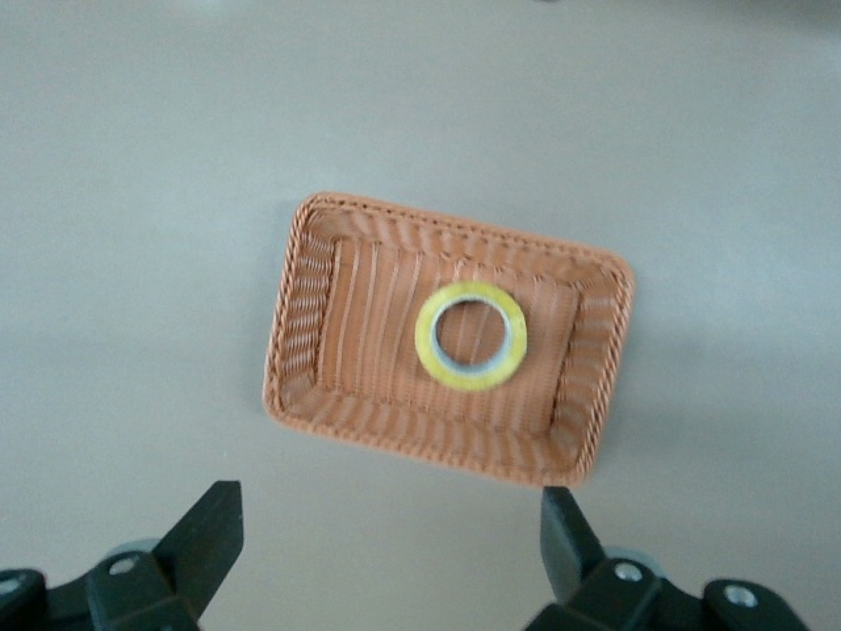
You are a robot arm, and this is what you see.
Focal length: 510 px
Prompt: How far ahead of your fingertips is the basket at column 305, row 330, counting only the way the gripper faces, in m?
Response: approximately 0.389 meters

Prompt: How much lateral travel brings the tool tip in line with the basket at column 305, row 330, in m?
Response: left 0.119 meters

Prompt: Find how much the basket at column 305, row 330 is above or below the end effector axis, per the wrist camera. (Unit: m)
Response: up 0.018 meters

